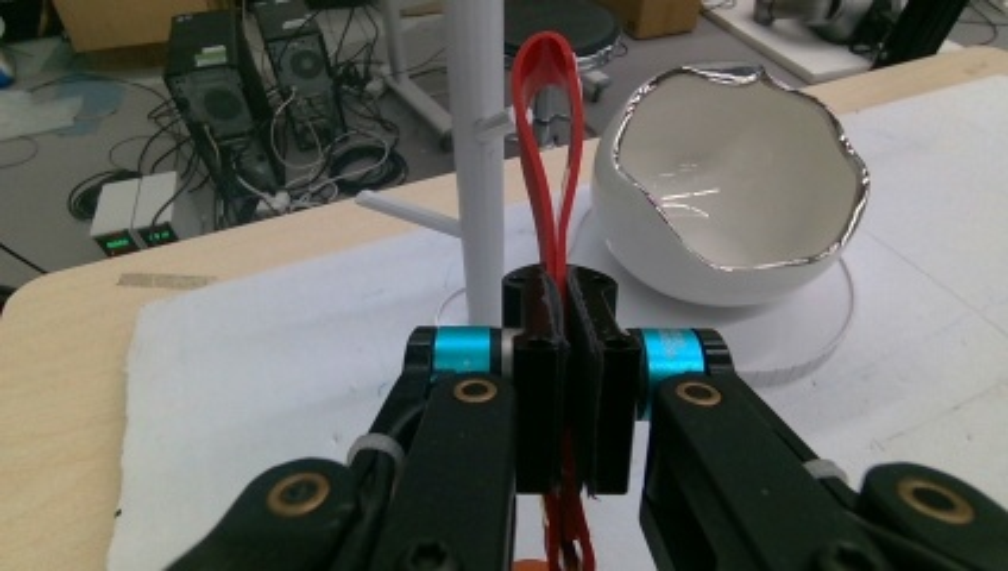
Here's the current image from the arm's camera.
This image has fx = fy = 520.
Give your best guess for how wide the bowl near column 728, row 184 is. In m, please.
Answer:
about 0.126 metres
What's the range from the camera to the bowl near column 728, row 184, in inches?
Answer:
about 12.5 inches
